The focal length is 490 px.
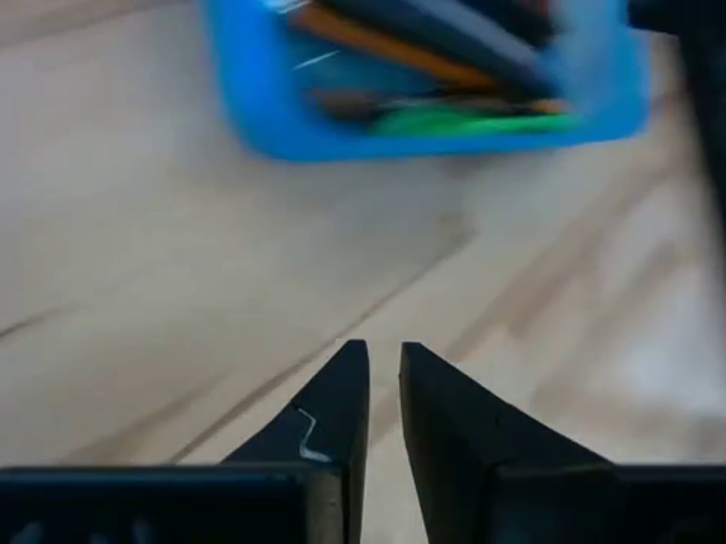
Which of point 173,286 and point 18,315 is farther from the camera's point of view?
point 173,286

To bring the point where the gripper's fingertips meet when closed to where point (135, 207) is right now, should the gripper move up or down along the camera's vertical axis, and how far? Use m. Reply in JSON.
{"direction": "up", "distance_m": 0.039}

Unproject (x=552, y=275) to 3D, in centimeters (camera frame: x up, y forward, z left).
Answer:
(-0.2, 28.2, -10.7)

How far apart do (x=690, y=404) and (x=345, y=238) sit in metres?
0.341

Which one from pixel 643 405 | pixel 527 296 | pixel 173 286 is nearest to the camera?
pixel 173 286

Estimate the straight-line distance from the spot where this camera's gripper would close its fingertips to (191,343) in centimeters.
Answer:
7.2

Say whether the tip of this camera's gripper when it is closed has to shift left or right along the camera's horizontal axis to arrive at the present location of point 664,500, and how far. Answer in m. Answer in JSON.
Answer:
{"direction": "right", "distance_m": 0.017}

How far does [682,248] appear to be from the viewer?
392 mm

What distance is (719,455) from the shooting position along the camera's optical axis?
1.330ft

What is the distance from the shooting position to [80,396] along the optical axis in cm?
13.1

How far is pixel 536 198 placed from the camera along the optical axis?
276 mm

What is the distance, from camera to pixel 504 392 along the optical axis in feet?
0.816

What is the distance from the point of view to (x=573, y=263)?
0.971ft

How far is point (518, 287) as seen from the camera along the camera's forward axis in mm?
261

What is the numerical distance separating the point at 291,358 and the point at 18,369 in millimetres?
82

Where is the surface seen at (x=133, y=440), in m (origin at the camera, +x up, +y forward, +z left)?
(-0.049, 0.139, 0.067)

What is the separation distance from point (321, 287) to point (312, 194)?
35mm

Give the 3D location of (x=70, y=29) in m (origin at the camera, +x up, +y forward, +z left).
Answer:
(0.069, 0.134, 0.083)

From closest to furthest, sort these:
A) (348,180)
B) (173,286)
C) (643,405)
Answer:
(173,286)
(348,180)
(643,405)

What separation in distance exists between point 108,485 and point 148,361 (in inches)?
4.67

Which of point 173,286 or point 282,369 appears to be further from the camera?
point 282,369

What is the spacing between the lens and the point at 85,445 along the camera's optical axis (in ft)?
0.431

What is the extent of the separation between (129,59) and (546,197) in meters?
0.224

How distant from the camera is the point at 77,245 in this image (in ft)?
0.435

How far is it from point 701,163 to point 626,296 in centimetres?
16.8

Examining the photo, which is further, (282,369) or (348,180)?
(348,180)

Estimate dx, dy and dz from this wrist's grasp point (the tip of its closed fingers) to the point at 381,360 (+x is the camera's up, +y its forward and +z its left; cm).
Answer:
(-1.6, 9.1, -0.3)
